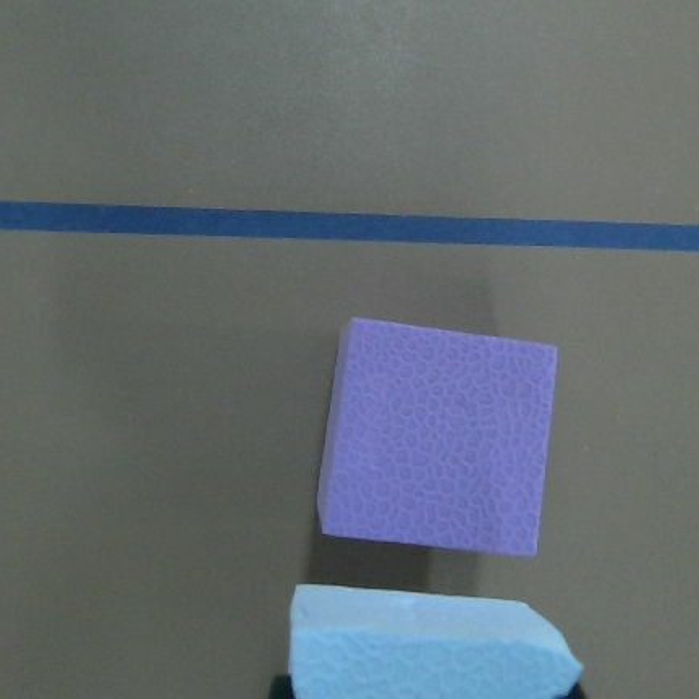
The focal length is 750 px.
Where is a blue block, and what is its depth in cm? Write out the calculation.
Pixel: (363, 643)
Edge pixels: (292, 642), (565, 642)
Size in the image = 565 − 292 = 273 px
Real size ≈ 6.0 cm
Distance = focal length × real size / size in the image = 750 × 6.0 / 273 = 16.5 cm
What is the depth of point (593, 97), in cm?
28.6
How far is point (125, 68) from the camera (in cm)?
27.1
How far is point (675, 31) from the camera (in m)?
0.29
